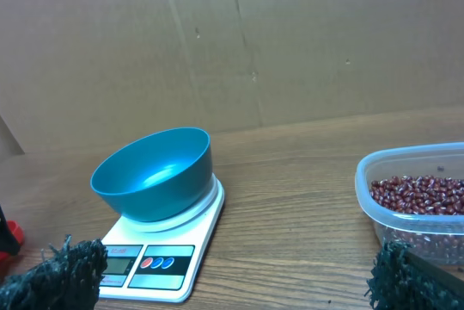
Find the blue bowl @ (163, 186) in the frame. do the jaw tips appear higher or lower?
lower
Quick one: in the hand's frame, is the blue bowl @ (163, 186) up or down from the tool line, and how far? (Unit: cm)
down by 9.7cm
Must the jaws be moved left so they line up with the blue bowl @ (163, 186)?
yes
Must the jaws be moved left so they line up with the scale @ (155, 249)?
yes
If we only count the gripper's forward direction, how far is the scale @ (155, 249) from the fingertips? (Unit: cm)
around 19.1cm
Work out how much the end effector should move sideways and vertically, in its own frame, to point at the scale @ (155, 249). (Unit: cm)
left by 10.8cm / down by 17.8cm
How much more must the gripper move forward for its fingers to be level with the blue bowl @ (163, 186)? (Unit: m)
around 0.205m
